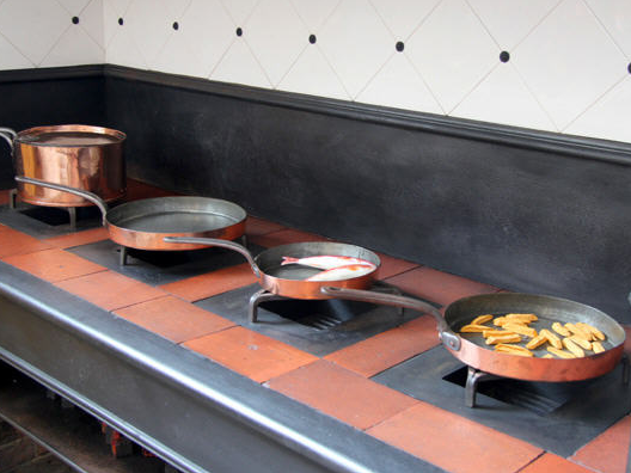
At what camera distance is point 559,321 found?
144 centimetres

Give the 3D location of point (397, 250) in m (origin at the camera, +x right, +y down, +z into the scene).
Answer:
(0.20, 0.03, 1.95)

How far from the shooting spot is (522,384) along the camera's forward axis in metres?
1.43

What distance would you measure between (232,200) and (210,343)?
93 centimetres

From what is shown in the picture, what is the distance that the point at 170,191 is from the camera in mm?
2512

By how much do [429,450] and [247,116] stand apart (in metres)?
1.31

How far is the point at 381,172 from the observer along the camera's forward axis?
76.1 inches

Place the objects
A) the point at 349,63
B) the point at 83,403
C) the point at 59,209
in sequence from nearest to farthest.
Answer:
the point at 83,403 < the point at 349,63 < the point at 59,209

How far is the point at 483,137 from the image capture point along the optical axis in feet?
5.62

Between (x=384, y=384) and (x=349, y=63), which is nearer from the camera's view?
(x=384, y=384)

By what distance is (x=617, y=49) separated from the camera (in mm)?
1504

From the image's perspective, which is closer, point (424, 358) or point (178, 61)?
point (424, 358)

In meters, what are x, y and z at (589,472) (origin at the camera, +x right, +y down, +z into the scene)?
(0.38, 0.33, 1.11)

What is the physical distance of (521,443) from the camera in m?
1.17

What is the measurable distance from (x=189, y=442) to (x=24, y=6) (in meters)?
1.62

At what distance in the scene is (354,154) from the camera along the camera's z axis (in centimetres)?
198

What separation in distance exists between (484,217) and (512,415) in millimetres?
608

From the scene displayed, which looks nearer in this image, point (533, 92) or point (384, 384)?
point (384, 384)

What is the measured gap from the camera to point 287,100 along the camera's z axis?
6.87 feet

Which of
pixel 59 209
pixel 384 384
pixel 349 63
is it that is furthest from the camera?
pixel 59 209

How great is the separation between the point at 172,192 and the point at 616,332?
153cm

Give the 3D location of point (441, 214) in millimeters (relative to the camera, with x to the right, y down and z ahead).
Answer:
(291, -51, 1842)

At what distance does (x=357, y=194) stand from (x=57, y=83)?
3.74 ft
